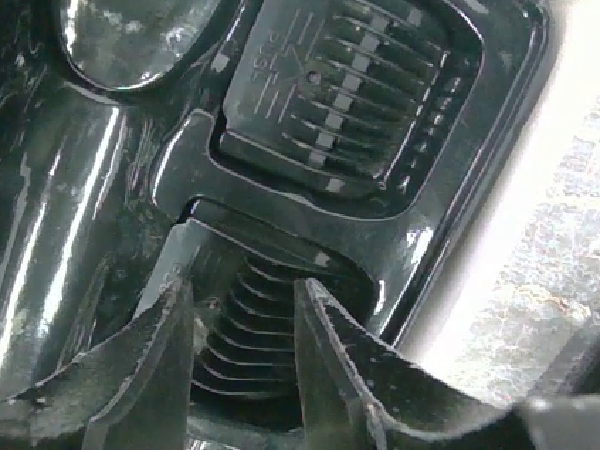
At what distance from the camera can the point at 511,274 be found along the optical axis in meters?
0.219

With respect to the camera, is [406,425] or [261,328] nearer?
[406,425]

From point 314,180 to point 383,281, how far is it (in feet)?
0.098

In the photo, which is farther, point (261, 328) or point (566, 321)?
point (566, 321)

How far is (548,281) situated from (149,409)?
17.7 centimetres

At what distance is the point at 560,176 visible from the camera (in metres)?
0.211

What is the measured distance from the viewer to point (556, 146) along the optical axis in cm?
14.2

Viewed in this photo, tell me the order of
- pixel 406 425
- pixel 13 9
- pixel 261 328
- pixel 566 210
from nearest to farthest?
pixel 406 425 < pixel 13 9 < pixel 261 328 < pixel 566 210

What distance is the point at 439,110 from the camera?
0.464ft

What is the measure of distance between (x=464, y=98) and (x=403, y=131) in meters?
0.015

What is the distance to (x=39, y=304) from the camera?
0.547ft

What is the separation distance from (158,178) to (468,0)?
78 mm

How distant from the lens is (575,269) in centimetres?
22.3

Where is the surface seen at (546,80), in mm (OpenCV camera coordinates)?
(54, -32, 139)

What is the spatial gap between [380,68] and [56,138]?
0.085m

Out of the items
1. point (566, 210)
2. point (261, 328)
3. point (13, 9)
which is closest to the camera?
point (13, 9)

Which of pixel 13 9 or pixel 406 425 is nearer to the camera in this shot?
pixel 406 425

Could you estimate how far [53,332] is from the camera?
6.61 inches

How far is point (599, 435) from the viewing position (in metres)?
0.034

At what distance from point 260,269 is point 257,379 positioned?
0.030 meters

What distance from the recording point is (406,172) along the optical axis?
0.144 meters

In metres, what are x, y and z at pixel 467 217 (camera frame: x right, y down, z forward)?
(0.039, -0.002, 0.146)

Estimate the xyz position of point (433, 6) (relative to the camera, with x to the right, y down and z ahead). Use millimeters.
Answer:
(28, -47, 134)
